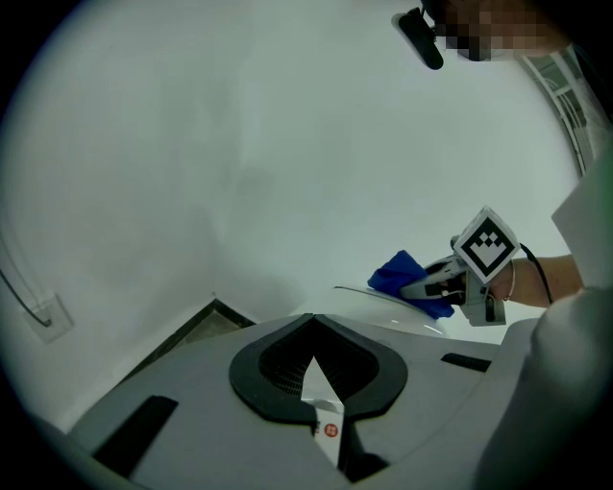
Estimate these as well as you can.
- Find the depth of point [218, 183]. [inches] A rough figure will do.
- It's about 17 inches away.
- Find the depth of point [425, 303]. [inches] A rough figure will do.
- It's about 7 inches away.
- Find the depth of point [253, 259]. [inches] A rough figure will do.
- It's about 22 inches away.
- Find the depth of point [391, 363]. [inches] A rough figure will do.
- It's about 2 inches away.
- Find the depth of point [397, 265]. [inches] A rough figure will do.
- It's about 9 inches away.
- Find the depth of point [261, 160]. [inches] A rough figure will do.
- It's about 18 inches away.
